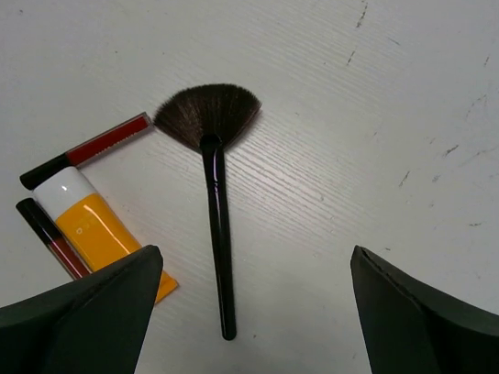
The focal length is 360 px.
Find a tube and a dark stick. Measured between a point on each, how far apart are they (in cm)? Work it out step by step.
Tube: at (67, 196), depth: about 25.1 cm
Dark stick: at (212, 150), depth: about 26.4 cm
Offset across the image: about 10.6 cm
Depth offset = 26.4 - 25.1 = 1.3 cm
Total distance = sqrt(offset across the image^2 + depth offset^2) = sqrt(10.6^2 + 1.3^2) = 10.7 cm
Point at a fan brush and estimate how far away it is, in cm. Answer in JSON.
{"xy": [204, 117], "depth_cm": 26.2}
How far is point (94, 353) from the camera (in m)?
0.095
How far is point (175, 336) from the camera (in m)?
0.264
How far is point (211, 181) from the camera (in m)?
0.263
